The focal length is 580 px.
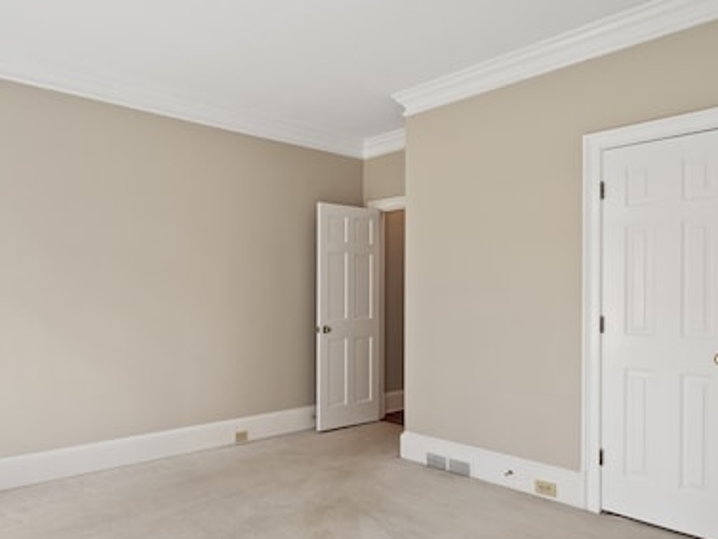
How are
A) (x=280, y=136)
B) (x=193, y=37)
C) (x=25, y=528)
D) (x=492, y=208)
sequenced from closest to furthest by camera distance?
(x=25, y=528) → (x=193, y=37) → (x=492, y=208) → (x=280, y=136)

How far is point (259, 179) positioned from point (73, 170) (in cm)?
167

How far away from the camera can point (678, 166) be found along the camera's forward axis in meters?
3.45

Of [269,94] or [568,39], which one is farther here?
[269,94]

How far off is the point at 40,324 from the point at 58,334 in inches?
5.4

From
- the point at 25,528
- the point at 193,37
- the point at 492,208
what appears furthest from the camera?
the point at 492,208

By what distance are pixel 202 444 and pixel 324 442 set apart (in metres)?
1.04

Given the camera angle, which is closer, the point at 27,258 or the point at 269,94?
the point at 27,258

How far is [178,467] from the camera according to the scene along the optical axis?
13.1 ft

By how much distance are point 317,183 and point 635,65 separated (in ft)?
8.95

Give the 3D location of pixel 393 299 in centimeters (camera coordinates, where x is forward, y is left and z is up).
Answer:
(662, -35, -35)

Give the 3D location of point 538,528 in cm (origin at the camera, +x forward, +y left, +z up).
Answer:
(329, -96, -143)

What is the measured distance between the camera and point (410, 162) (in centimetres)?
468

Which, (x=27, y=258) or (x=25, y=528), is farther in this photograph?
(x=27, y=258)

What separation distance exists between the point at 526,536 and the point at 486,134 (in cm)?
258

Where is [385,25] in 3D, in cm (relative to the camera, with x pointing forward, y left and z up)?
(345, -13, 140)

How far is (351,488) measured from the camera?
3.77m

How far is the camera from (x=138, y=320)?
4.14 metres

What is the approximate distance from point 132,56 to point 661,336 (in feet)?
11.8

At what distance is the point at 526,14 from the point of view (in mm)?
3453

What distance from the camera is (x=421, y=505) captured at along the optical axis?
11.6 ft

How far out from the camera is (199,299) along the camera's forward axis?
4553 millimetres

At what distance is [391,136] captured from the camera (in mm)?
5651
